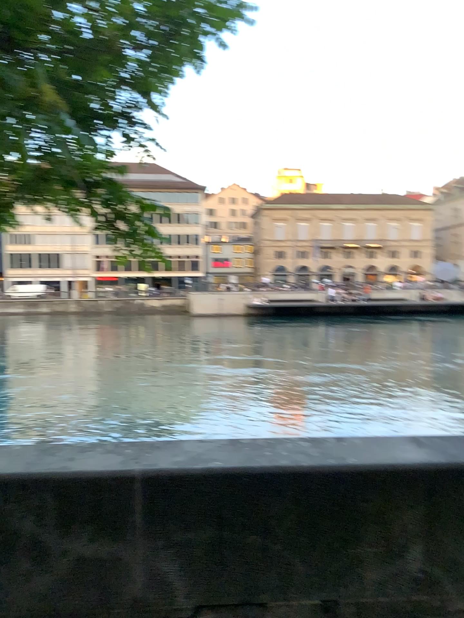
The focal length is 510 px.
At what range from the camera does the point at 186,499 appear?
2211 mm

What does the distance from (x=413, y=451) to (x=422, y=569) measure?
529 millimetres

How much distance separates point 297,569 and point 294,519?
0.74 feet

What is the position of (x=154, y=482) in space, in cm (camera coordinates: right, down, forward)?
(-33, 78, 220)

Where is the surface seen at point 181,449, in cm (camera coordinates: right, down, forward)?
(-23, 67, 234)

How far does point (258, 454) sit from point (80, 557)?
0.88m

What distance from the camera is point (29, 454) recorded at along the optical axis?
2289mm

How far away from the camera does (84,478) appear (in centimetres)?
218

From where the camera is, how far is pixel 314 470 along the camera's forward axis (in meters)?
2.24

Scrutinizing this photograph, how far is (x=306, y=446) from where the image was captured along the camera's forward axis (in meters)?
2.33

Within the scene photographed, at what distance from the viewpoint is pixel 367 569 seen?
2258mm

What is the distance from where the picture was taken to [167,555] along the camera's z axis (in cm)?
221

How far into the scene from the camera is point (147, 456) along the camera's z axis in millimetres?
2312

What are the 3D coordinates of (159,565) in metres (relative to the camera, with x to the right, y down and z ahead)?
(-0.31, 1.14, 2.21)

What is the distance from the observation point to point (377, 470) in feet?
7.41
